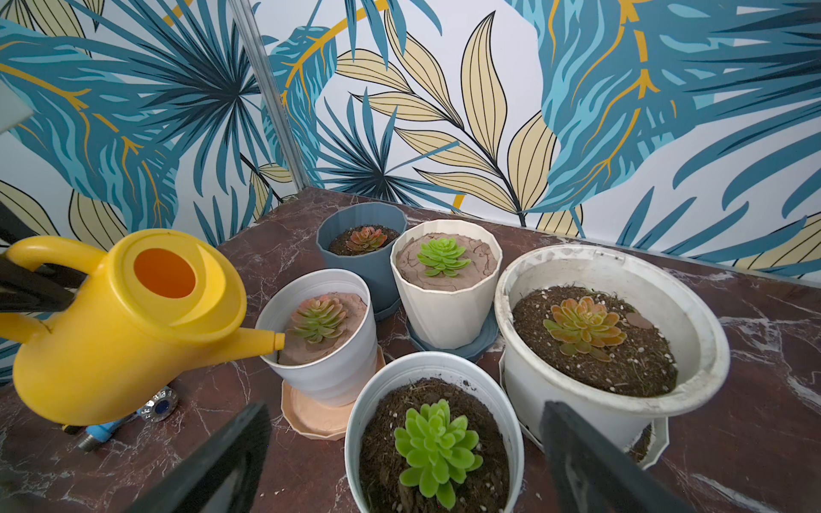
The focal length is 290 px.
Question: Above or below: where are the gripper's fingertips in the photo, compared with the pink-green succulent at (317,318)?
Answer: below

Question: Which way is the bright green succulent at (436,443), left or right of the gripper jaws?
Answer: right

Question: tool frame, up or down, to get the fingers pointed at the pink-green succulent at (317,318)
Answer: down

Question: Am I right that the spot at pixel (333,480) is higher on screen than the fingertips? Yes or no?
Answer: no

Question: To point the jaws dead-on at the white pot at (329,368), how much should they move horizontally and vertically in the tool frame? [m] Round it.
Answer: left: 0.08m, then down: 0.14m

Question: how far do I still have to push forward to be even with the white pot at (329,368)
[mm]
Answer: 147mm

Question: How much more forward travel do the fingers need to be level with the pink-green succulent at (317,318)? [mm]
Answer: 197mm

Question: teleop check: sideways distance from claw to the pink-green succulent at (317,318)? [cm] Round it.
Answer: left: 10cm

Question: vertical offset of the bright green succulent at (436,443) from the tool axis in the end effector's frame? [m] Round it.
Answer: down: 0.12m

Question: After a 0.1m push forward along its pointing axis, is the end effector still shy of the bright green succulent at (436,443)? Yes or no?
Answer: no

